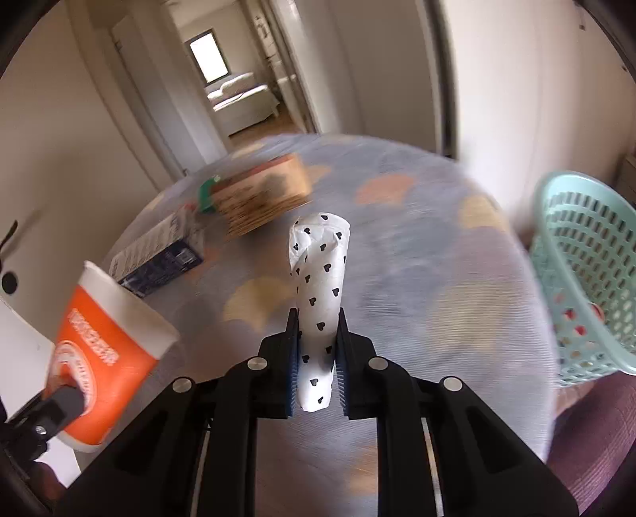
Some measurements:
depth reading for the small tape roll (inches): not found
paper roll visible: YES
